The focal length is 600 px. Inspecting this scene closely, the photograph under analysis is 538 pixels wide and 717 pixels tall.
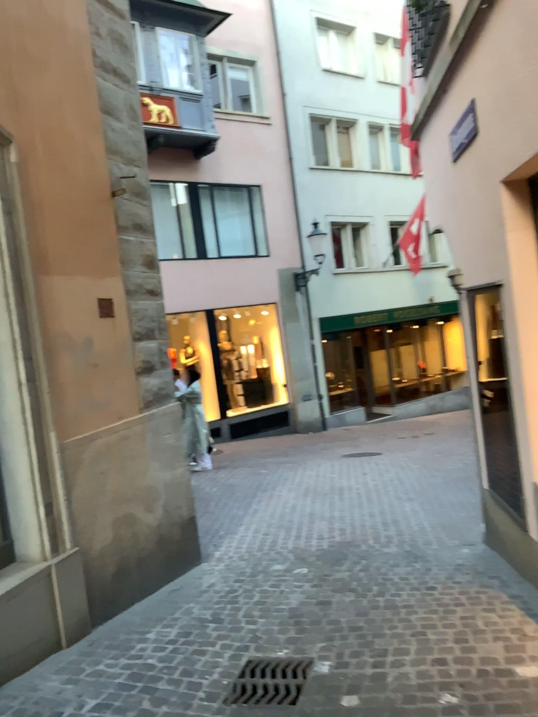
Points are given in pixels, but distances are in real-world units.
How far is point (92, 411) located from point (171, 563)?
1535 millimetres

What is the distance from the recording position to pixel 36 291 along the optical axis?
3.56 metres

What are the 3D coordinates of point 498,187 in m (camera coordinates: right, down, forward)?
(1.32, -0.93, 3.45)

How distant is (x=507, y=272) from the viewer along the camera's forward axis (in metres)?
3.49

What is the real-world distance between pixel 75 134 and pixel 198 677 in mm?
3416

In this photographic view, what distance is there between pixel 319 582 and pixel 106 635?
4.83ft

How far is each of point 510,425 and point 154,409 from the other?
2596mm

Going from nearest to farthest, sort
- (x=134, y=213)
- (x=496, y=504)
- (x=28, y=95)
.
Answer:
(x=28, y=95) → (x=496, y=504) → (x=134, y=213)

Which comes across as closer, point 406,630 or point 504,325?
point 406,630

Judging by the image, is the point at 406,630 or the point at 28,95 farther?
the point at 28,95

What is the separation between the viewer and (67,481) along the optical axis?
3.67m

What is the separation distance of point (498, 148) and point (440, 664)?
2693mm

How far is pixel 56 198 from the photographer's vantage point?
382 centimetres

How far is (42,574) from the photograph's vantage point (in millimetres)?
3371

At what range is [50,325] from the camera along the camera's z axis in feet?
12.1

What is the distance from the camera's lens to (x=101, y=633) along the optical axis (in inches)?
144

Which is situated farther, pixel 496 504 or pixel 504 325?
pixel 496 504

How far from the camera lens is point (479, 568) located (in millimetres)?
4203

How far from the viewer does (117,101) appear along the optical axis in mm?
4664

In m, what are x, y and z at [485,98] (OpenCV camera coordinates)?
(1.27, -1.48, 3.52)

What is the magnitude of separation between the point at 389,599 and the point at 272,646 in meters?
0.89

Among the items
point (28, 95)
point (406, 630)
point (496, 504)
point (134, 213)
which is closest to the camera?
point (406, 630)

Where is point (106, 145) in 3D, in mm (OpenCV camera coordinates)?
(-1188, -1511, 4441)
